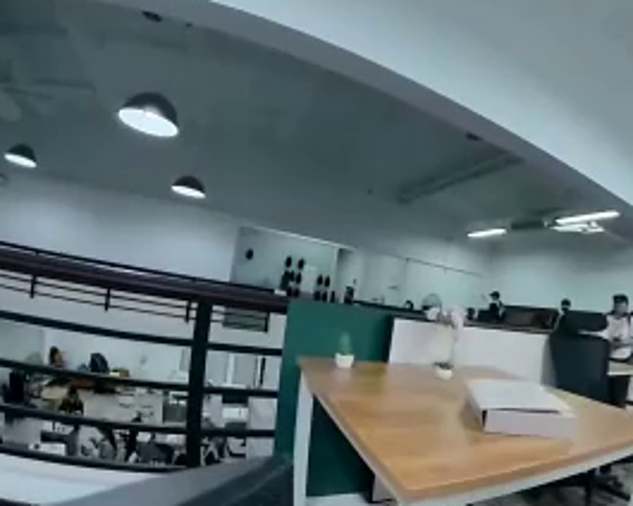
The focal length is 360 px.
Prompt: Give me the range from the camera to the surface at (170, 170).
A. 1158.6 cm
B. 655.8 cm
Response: B

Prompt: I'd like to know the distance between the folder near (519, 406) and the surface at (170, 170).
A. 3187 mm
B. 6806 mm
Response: B

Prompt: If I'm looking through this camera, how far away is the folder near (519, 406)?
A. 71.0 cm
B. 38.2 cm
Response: A

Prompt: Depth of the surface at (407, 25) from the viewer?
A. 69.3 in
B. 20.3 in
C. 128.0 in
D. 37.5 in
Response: A

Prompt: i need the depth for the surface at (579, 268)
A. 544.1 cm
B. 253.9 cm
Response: A

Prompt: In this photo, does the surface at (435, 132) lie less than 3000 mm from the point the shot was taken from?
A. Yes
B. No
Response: B

